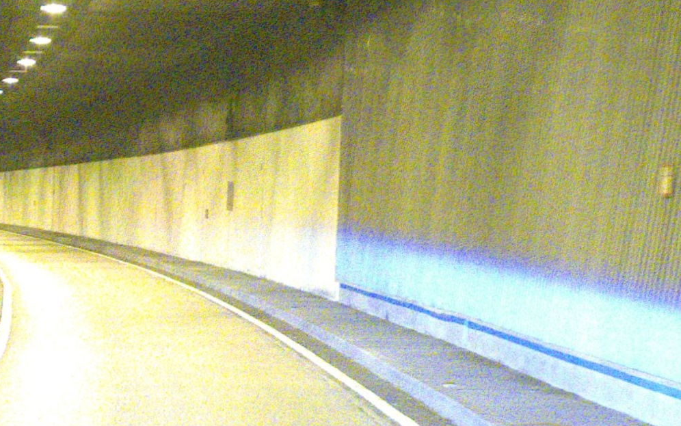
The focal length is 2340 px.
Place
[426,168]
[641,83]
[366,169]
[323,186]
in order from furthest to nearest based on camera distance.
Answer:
[323,186] → [366,169] → [426,168] → [641,83]

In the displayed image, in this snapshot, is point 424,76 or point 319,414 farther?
point 424,76

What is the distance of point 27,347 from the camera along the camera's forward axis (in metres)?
23.9

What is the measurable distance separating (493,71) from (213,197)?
32.3 m

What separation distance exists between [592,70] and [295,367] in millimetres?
5102

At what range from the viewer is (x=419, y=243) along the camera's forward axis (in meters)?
26.9

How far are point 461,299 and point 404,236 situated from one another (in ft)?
13.8

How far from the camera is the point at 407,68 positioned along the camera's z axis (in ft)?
92.9

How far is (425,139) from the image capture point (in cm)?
2677

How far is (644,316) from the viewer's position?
15.6 metres

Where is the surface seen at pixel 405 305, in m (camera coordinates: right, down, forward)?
(0.78, 1.11, 28.26)

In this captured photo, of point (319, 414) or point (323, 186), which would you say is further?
point (323, 186)

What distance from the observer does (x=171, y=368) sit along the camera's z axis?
21180 millimetres

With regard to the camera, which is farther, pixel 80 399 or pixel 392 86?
pixel 392 86

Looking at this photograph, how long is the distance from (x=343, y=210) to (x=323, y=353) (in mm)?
11426

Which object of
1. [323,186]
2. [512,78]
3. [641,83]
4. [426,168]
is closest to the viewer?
[641,83]

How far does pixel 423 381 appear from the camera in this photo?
19.5 m

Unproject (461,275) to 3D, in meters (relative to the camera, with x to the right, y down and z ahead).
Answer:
(1.24, 0.63, 23.91)

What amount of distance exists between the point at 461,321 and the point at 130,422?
8737mm

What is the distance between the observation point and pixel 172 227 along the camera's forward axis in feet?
206

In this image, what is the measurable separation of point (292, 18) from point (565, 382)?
24.4 m

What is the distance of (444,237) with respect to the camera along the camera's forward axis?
988 inches

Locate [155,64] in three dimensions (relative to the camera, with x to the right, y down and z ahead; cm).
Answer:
(-480, -383, 6063)
